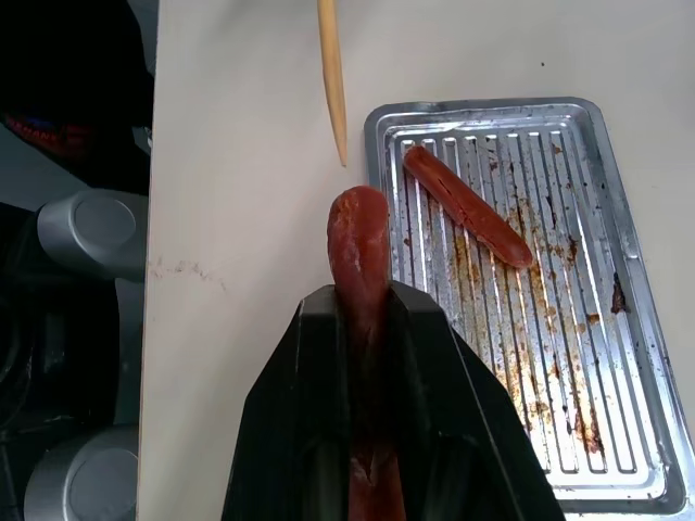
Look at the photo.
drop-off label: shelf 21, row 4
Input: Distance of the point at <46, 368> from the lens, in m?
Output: About 0.330 meters.
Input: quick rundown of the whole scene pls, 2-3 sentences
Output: A gripper is holding a sausage over a light tabletop. A second sausage lies on a ridged, stained metal tray to the right. The tip of a pointed wooden stick shows at the top, and there's dark equipment with grey rounded parts off to the left.
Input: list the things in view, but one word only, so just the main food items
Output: Sausages
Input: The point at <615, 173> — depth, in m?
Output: About 0.237 meters.
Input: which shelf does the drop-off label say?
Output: Shelf 21
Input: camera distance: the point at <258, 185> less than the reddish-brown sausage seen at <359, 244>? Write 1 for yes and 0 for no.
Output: 0
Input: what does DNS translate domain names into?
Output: IP addresses
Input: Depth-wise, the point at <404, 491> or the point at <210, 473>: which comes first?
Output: The point at <404, 491>.
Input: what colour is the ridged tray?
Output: The tray is silver.
